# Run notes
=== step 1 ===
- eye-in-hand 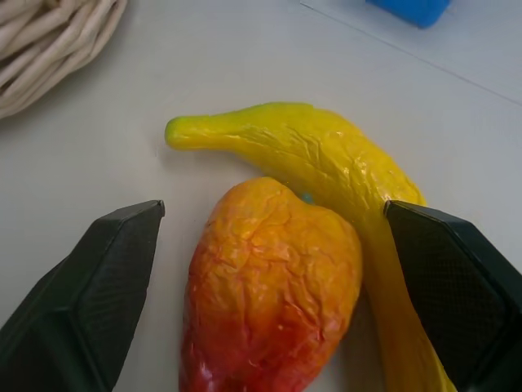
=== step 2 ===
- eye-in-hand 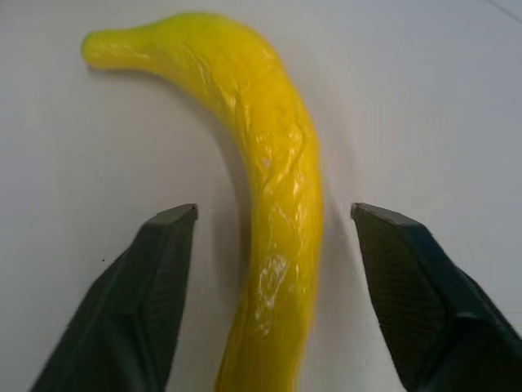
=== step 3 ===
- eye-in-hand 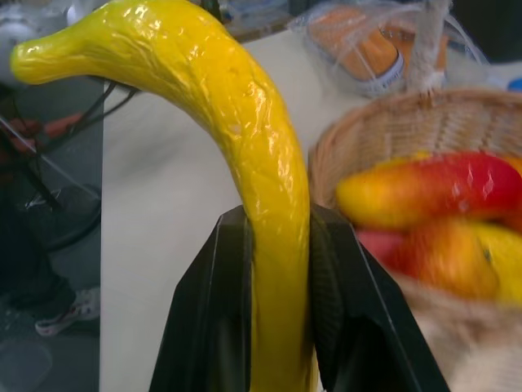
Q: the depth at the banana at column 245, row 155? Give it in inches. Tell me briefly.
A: About 3.2 inches from the camera.
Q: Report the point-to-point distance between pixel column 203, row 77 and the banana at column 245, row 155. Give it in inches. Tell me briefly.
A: It's about 0.9 inches.
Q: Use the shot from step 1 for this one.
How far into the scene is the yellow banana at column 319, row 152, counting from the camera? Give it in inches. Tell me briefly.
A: I'd say 4.3 inches.
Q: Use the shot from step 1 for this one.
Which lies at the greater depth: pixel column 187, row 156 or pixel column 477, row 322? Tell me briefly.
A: Pixel column 187, row 156, it's more distant.
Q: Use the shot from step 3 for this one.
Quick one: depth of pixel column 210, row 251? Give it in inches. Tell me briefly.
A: Pixel column 210, row 251 sits about 2.8 inches away.
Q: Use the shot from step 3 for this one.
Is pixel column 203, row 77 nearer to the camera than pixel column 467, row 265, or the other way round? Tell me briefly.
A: That's pixel column 203, row 77.
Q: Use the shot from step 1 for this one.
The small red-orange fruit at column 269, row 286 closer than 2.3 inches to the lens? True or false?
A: False.
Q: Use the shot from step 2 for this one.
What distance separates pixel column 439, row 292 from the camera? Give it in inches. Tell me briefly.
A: I'd estimate 2.4 inches.
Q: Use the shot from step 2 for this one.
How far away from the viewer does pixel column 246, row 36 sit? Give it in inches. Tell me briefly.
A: 3.9 inches from the camera.
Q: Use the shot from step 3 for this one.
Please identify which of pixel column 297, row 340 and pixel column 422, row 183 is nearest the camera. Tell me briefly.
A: I'd say pixel column 297, row 340.
